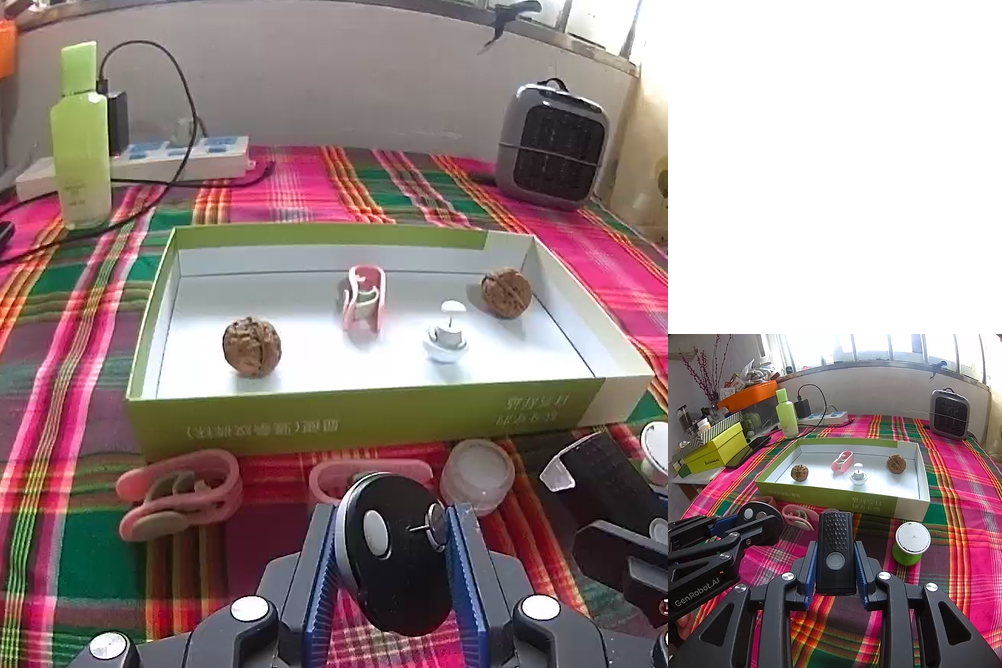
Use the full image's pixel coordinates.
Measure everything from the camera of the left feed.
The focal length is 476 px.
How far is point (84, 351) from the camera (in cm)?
21.5
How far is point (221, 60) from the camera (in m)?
0.47
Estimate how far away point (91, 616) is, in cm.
12.7
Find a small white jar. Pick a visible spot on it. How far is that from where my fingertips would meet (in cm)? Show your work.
Where the fingertips would meet: pixel (392, 520), depth ≈ 13.1 cm
Small white jar: pixel (478, 475), depth ≈ 17.8 cm
Ahead = object depth − fingertip depth = 17.8 − 13.1 = 4.7 cm
Right of the fingertips ≈ 3.3 cm
Down from the fingertips ≈ -0.5 cm
Straight-line distance = √(ahead² + right² + down²) = √(4.7² + 3.3² + (-0.5)²) = 5.8 cm
